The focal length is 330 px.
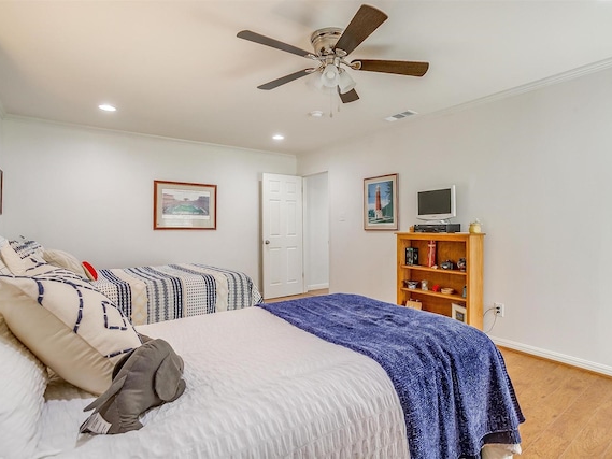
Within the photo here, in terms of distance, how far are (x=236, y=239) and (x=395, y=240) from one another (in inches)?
99.4

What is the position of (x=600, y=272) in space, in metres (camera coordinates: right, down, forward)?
(2.38, 0.35, 2.54)

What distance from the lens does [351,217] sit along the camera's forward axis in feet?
16.1

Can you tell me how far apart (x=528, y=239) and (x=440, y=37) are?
199 cm

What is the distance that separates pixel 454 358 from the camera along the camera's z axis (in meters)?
1.37

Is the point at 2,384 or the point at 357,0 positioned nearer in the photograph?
the point at 2,384

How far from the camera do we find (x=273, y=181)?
5.49 m

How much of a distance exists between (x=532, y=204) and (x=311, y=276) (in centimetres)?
388

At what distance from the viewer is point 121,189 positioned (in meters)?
4.46

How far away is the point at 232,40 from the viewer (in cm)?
225

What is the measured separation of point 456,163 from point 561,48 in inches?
54.9

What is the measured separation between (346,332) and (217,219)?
3965 mm

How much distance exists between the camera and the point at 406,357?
4.21ft

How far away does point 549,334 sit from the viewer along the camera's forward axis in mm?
2845

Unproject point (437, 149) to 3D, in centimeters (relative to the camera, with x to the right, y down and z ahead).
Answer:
(152, -92, 373)

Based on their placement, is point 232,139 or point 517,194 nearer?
point 517,194

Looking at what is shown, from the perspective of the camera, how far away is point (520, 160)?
3034 mm

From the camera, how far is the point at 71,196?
417cm

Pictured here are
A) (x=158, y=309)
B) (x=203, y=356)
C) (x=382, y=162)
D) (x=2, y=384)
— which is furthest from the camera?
(x=382, y=162)

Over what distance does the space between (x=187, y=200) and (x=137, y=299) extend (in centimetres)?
233

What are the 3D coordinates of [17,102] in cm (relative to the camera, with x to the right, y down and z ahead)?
(-288, -127, 344)

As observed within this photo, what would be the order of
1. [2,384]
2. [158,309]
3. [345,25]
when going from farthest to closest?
[158,309] → [345,25] → [2,384]

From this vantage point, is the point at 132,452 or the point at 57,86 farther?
the point at 57,86
